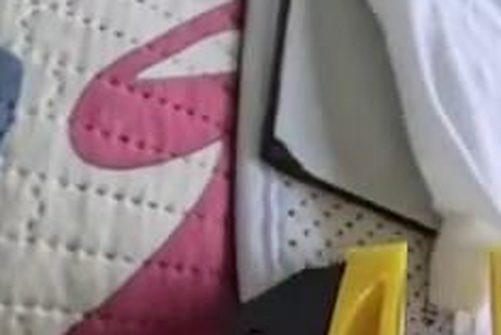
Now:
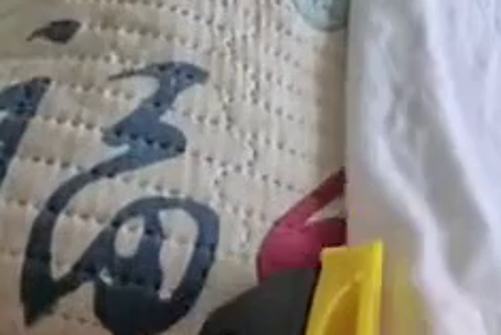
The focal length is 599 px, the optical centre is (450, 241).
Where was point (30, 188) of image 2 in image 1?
out of view
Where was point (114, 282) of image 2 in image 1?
out of view
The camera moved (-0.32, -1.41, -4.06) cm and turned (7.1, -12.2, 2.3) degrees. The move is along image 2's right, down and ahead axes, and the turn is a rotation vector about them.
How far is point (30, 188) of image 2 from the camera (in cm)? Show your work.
In image 1: out of view, so can't triangulate
Depth ≈ 16.3 cm
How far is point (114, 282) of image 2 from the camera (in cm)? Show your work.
In image 1: out of view, so can't triangulate
Depth ≈ 16.6 cm
